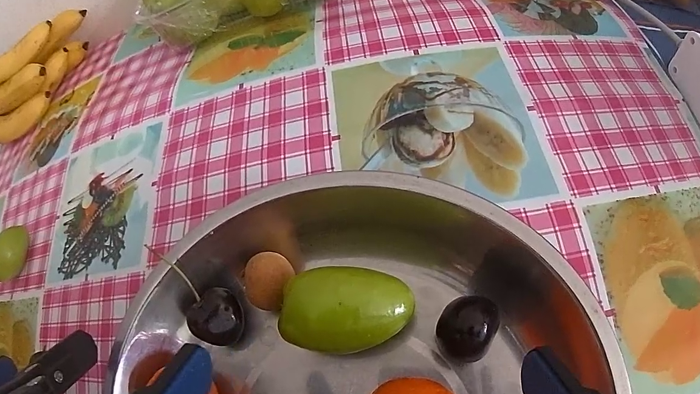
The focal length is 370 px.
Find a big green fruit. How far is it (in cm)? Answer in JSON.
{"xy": [334, 309], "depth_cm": 14.3}
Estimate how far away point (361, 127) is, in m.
0.21
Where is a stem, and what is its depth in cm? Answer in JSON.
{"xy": [169, 262], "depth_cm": 16.0}
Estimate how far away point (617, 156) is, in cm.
18.0
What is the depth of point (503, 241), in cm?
14.5
